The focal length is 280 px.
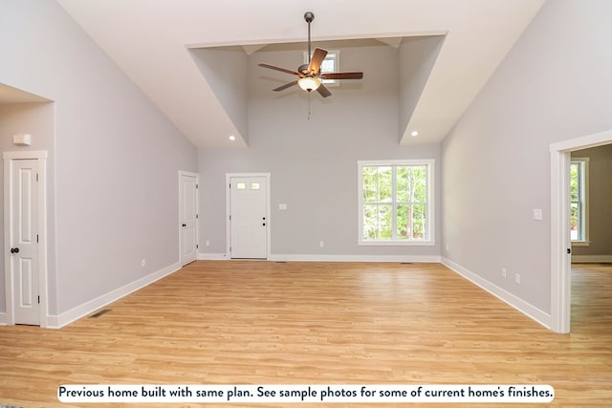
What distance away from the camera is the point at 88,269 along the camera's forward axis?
3.58 m

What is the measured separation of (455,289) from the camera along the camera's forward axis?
4.38 meters

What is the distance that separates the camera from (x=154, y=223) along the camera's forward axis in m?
5.00

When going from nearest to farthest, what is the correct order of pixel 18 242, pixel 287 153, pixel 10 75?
pixel 10 75, pixel 18 242, pixel 287 153

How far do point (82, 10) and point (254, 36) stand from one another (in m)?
2.04

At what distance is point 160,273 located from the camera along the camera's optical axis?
514 cm

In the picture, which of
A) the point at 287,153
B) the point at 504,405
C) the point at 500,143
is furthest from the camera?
the point at 287,153

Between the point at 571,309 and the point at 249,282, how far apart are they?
4660 mm

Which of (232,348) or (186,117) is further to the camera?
(186,117)

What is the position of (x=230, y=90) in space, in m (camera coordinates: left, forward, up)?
(1.52, 5.61, 2.31)

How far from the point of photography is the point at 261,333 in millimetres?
2979

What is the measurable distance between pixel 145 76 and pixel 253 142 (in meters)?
2.65

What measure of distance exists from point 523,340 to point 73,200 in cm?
527

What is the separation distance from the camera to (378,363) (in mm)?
2418

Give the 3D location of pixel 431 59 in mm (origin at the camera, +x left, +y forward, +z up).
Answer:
(-1891, 4164, 2171)

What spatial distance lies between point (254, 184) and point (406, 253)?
391 centimetres

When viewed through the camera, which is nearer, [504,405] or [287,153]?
[504,405]

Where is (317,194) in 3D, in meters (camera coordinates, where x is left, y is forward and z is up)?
(-0.28, 6.52, 0.22)

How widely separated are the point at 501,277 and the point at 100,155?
589 centimetres

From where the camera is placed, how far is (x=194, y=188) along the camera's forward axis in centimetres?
654

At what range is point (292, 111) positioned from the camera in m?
6.51

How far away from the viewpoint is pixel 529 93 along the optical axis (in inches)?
132

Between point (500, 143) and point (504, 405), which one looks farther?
point (500, 143)
